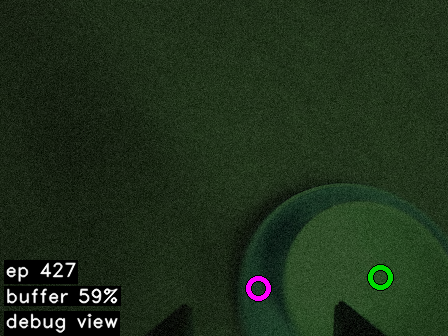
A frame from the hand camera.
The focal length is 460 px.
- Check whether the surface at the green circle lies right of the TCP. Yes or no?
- yes
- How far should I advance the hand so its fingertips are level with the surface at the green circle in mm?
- About 251 mm.
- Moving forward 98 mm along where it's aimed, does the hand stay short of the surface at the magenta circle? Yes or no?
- yes
